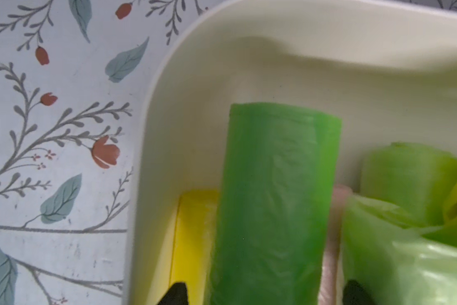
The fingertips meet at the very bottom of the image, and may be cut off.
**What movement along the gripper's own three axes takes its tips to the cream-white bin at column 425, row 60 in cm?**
7.7 right, 5.9 up, 7.1 forward

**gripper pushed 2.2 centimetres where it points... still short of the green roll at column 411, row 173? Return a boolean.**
true

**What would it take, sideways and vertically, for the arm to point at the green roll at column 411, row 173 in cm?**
6.6 right, 1.9 up

